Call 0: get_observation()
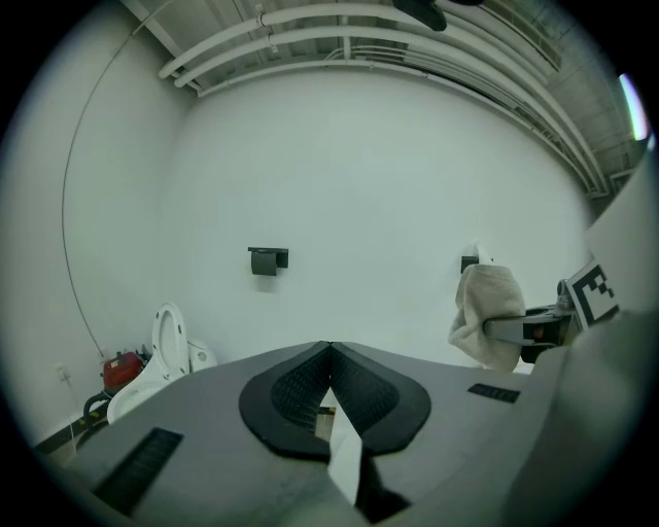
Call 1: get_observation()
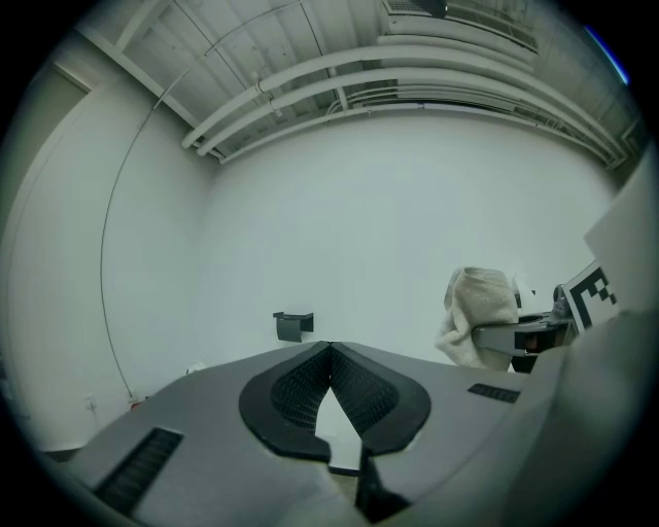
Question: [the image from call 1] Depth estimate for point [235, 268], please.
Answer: 40.5 in

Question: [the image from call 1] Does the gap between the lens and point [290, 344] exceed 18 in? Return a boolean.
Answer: true

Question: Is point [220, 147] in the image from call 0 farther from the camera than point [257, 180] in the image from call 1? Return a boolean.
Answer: false

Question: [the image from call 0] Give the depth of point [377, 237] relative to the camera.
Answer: 31.2 in

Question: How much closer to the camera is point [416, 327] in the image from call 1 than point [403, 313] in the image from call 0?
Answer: 5.5 in

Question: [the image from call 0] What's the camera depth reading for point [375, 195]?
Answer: 30.9 in

